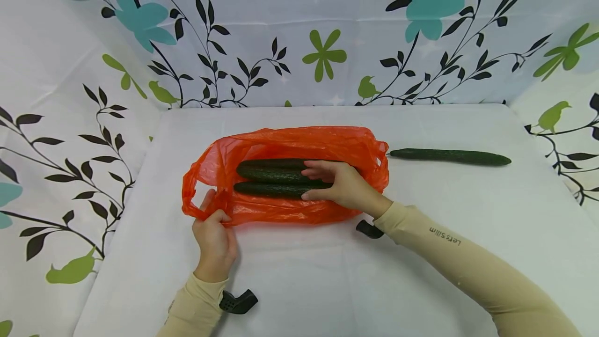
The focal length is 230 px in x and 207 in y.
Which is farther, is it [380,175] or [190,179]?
[380,175]

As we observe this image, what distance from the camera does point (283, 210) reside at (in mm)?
431

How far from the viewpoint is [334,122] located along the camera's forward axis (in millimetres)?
637

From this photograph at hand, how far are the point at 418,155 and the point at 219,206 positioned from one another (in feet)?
1.531

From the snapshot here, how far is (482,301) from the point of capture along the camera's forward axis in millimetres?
305

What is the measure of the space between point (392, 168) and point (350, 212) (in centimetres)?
18.2

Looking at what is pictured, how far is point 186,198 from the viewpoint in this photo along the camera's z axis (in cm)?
36.4

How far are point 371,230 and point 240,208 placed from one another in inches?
10.50

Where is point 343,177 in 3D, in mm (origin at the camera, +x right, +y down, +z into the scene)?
(66, 16, 377)

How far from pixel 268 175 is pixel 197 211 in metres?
0.159

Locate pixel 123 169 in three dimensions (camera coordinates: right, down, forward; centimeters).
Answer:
(-40.7, 0.4, 50.9)

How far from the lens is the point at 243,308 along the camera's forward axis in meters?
0.343

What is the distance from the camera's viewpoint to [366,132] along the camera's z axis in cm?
53.6

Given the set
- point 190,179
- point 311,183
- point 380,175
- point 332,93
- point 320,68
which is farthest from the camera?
point 332,93

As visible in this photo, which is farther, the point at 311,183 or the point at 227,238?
the point at 311,183

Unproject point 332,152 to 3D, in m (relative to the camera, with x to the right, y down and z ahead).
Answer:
(0.056, -0.033, 0.433)

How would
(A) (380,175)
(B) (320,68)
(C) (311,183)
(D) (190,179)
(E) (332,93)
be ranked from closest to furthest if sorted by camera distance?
(D) (190,179), (A) (380,175), (C) (311,183), (B) (320,68), (E) (332,93)

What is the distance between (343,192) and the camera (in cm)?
36.5

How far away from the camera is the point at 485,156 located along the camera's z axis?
534mm

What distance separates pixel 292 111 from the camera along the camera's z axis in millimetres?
663

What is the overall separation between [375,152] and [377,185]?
7.0 centimetres

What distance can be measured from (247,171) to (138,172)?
277 mm

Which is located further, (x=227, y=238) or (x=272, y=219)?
(x=272, y=219)
